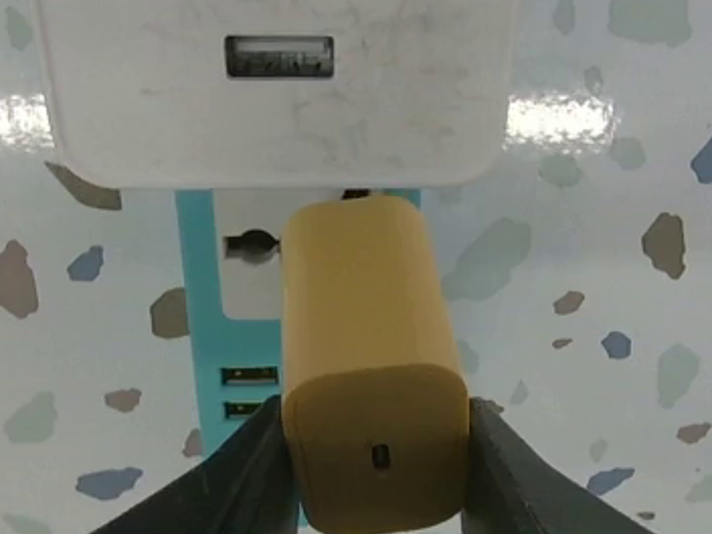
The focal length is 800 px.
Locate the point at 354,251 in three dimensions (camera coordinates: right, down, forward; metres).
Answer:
(0.000, -0.002, 0.134)

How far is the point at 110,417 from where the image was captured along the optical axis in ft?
0.71

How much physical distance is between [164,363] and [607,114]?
0.418 ft

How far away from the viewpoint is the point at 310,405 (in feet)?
0.38

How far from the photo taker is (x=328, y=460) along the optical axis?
0.12 m

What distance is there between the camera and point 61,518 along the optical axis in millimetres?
233

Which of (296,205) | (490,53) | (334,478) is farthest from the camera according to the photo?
(296,205)

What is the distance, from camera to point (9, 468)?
8.80 inches

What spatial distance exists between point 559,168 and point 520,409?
0.07 metres

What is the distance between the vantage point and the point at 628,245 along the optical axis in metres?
0.20

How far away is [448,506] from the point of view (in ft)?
0.42

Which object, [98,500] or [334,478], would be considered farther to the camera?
[98,500]

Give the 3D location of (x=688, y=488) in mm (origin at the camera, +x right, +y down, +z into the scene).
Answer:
(104, 69, 240)

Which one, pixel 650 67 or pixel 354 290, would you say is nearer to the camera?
pixel 354 290

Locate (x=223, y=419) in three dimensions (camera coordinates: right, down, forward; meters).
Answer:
(-0.030, 0.035, 0.182)

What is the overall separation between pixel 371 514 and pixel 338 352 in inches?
1.21

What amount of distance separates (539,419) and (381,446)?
0.12m

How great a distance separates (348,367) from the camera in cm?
11.3

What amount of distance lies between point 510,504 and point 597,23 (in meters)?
0.12

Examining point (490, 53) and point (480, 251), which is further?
point (480, 251)

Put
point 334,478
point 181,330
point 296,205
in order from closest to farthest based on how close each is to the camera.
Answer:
point 334,478 < point 296,205 < point 181,330

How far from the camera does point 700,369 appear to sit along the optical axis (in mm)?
220
